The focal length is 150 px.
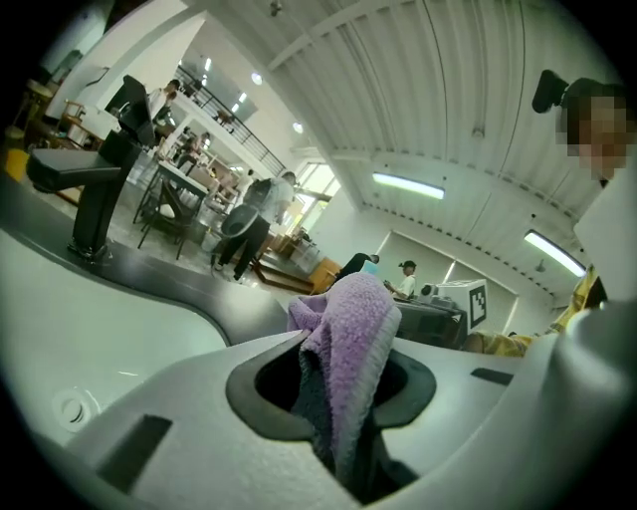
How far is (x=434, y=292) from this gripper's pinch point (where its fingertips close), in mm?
177

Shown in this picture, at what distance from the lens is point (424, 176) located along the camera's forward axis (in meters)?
2.025

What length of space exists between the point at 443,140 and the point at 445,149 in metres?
0.133

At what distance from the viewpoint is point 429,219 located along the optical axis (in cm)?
293.8

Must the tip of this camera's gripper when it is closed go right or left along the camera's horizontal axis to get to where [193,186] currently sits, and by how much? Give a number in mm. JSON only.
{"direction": "left", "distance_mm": 1603}

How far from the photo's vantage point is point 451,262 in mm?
2859

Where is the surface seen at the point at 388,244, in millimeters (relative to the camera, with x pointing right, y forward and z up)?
(1684, 3729, 278)

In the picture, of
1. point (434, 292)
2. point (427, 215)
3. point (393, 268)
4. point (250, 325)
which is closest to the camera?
point (434, 292)

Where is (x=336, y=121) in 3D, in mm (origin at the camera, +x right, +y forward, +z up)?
(220, 2018, 2236)

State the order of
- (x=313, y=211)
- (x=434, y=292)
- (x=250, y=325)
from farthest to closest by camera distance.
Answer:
(x=313, y=211) → (x=250, y=325) → (x=434, y=292)

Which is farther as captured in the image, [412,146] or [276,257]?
[276,257]

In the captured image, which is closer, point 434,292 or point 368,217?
point 434,292

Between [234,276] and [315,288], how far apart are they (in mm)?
2049

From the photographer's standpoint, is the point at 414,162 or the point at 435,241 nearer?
the point at 414,162

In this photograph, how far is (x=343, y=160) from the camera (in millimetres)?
2994

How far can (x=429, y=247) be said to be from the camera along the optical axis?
316.9cm

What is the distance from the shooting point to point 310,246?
3.971m

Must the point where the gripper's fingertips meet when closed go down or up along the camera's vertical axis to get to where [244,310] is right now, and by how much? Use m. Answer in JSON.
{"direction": "down", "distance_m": 0.057}

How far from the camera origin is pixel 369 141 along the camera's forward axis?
208.3cm

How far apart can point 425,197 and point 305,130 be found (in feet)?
8.424

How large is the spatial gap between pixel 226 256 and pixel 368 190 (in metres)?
3.406

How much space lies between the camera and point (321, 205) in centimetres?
466.2

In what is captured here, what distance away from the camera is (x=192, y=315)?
0.176m

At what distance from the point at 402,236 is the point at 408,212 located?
25.06 inches

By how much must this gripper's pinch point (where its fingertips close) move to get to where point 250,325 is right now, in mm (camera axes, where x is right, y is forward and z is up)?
(-141, 133, -73)

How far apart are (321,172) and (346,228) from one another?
2294 millimetres

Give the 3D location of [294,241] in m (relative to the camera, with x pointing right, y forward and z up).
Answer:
(-0.840, 4.236, 0.391)
